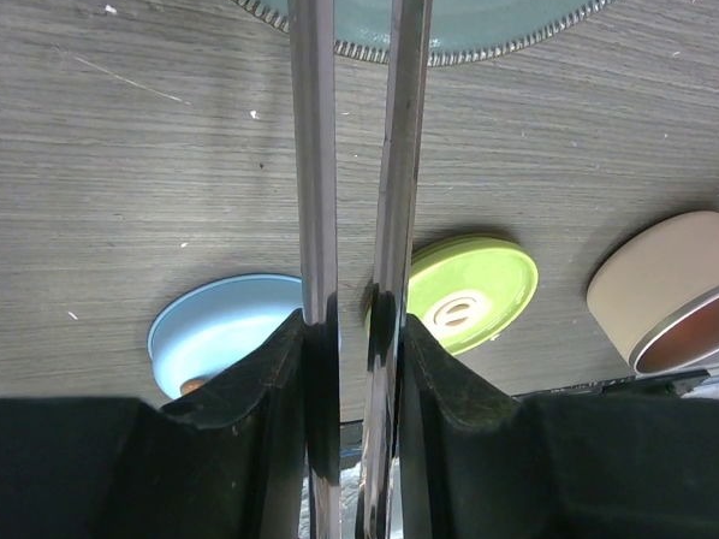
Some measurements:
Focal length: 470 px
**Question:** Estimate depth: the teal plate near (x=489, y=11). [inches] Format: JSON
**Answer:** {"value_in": 6.1}

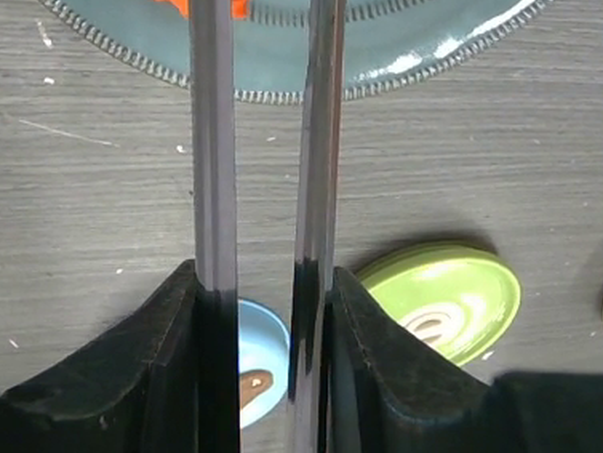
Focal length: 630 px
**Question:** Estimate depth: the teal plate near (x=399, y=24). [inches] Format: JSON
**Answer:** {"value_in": 8.3}

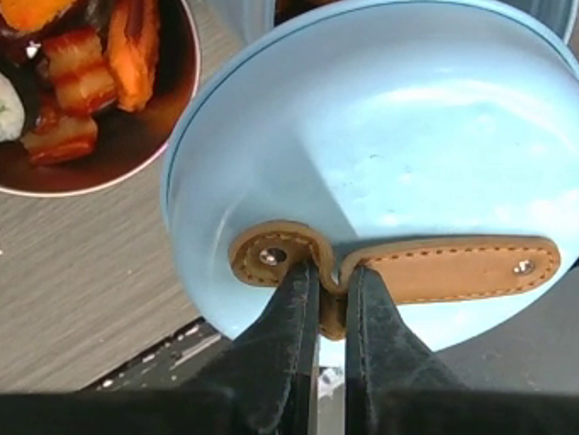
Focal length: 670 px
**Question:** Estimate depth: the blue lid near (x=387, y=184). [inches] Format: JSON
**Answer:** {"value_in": 5.3}

